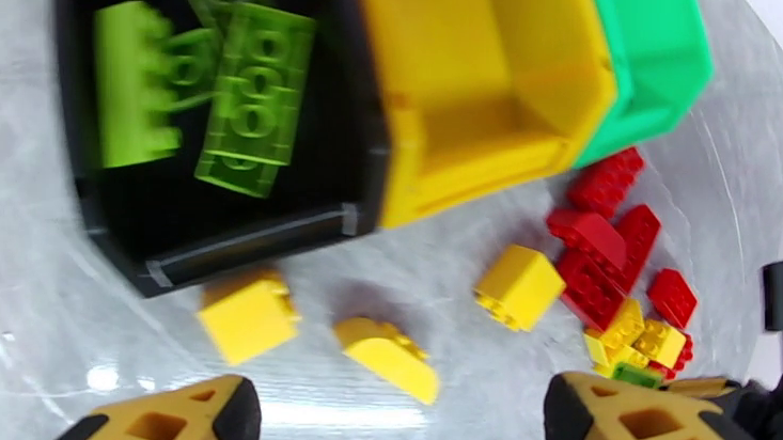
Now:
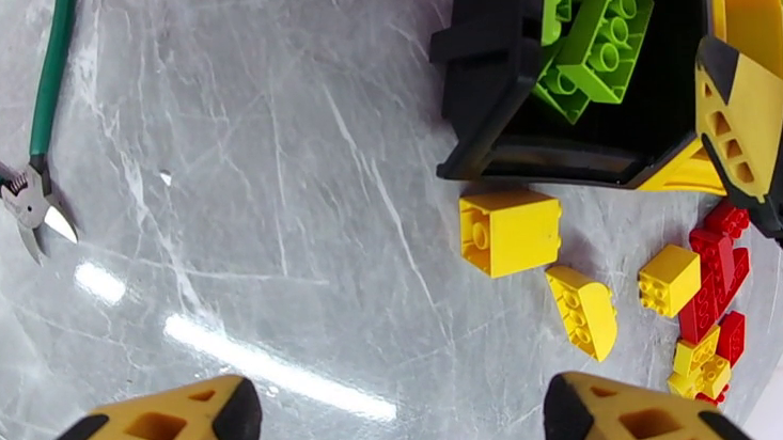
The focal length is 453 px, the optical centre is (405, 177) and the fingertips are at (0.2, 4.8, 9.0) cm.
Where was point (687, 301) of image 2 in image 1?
[551, 303]
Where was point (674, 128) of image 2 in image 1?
[355, 168]
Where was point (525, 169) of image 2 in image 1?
[220, 263]
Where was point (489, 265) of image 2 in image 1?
[225, 355]
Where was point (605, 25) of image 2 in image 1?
[235, 86]
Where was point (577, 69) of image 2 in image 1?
[219, 152]
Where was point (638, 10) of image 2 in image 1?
[290, 40]
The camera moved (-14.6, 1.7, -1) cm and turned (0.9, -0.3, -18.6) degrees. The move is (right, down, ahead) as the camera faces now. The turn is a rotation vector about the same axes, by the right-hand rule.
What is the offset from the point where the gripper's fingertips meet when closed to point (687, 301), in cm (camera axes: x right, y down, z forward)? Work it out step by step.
Match in image 1: (551, 303)
Lens distortion: too large to triangulate
Estimated depth ≈ 26.5 cm
Right of the camera ≈ 20.4 cm
Down from the camera ≈ 9.0 cm
Offset = (right, down, depth) - fingertips = (20.4, 9.0, 26.5) - (0.2, 4.8, 9.0) = (20.2, 4.2, 17.5) cm
Is that point where the fingertips would close? no
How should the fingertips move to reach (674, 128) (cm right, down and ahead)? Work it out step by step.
Match in image 1: (355, 168)
Lens distortion: too large to triangulate
Estimated depth ≈ 18.7 cm
Right of the camera ≈ 13.0 cm
Down from the camera ≈ -2.3 cm
Offset = (right, down, depth) - fingertips = (13.0, -2.3, 18.7) - (0.2, 4.8, 9.0) = (12.8, -7.1, 9.7) cm
Is that point where the fingertips would close? no
